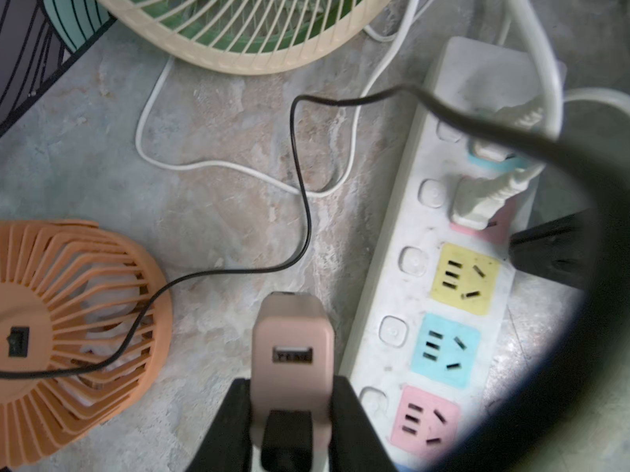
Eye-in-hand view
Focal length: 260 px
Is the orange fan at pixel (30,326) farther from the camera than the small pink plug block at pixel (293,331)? yes
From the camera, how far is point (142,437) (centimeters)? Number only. 18.1
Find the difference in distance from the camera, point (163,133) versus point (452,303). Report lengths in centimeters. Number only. 3.3
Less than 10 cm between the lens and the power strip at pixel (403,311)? no
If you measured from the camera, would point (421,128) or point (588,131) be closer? point (421,128)
